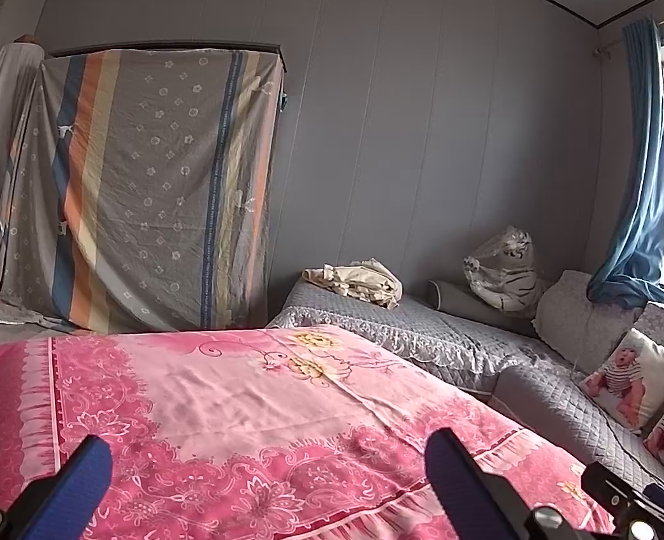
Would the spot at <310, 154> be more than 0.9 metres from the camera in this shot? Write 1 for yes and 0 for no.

1

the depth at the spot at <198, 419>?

Around 0.42 metres.

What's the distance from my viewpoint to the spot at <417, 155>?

Depth: 2.37 metres.

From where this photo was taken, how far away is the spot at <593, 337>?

Somewhere near 1.68 metres.

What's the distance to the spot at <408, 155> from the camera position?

About 2.36 metres.

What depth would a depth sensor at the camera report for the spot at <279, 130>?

2.30 metres or so.

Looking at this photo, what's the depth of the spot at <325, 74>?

It's about 2.27 metres away.

